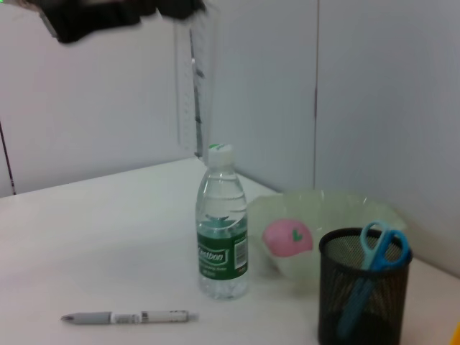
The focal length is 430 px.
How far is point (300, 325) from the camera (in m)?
0.467
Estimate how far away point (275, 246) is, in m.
0.546
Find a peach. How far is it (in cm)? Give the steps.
Position in the image: (287, 238)
Edges: (265, 244), (309, 230)
Apparent span = √((309 - 265)² + (244 - 230)²) = 46 px
True span ≈ 6.2 cm
Distance from the camera = focal length × true span / apparent span = 430 × 6.2 / 46 = 58.0 cm
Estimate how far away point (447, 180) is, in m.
0.532
